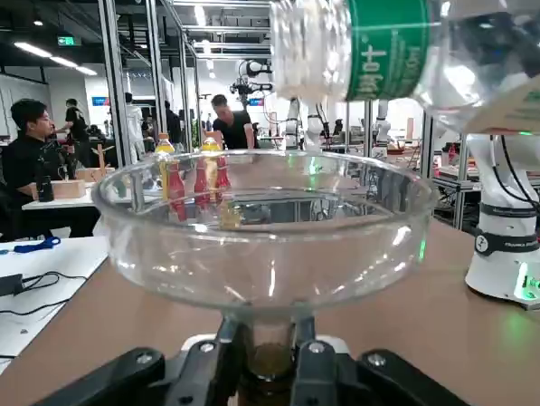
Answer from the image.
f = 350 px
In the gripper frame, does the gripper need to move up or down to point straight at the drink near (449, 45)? up
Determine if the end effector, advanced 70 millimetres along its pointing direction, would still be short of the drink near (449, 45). No.
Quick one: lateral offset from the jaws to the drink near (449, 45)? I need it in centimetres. right 9.3
